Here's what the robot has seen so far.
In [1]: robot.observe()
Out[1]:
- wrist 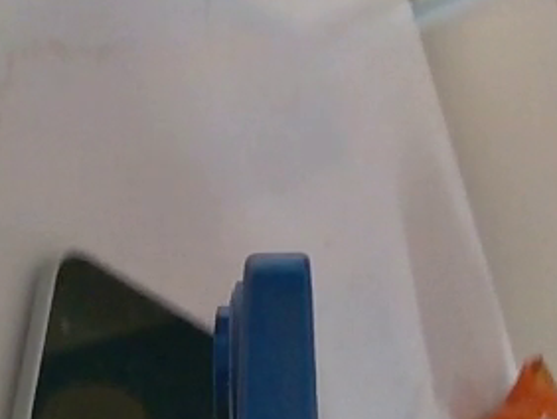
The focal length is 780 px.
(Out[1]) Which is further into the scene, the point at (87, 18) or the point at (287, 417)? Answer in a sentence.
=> The point at (87, 18) is farther.
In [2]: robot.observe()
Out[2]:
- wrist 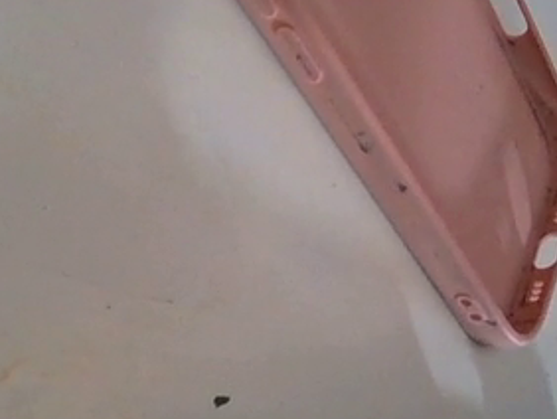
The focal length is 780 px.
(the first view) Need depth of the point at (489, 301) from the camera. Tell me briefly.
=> 62.4 centimeters.
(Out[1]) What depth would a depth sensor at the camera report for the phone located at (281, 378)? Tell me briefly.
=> About 7.9 centimeters.
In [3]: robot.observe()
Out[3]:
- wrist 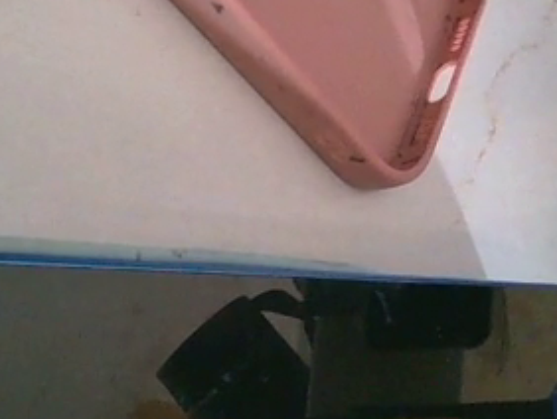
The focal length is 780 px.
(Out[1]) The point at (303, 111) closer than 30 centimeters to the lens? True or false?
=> False
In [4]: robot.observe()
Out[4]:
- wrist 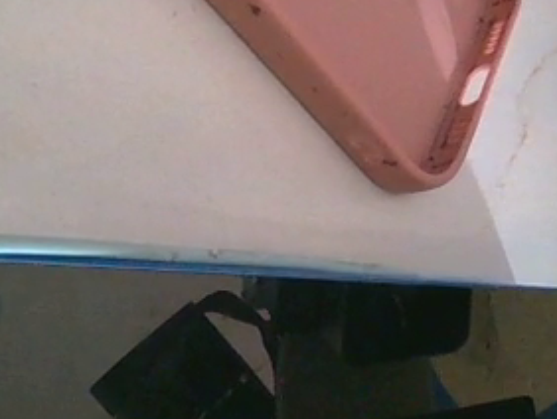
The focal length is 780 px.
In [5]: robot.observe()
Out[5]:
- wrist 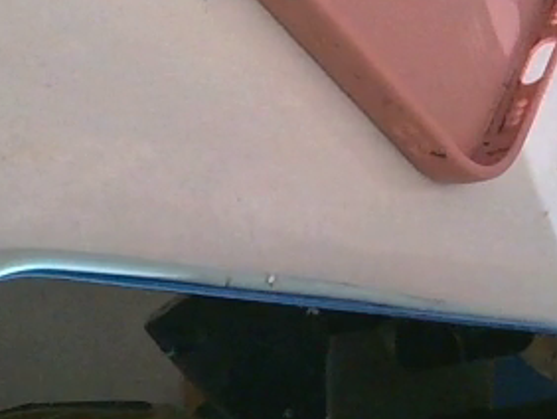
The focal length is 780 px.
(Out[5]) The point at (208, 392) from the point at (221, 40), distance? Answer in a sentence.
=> They're about 5.2 centimeters apart.
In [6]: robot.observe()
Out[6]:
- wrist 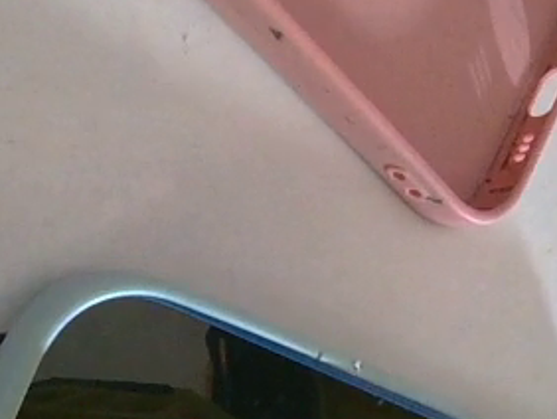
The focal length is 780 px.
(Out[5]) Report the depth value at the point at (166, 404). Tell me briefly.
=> Roughly 10.0 centimeters from the viewpoint.
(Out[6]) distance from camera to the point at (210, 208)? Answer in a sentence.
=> It's roughly 11.1 centimeters from the lens.
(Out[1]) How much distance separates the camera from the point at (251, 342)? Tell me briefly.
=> Around 8.2 centimeters.
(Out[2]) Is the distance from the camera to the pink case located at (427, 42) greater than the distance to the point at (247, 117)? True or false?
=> True
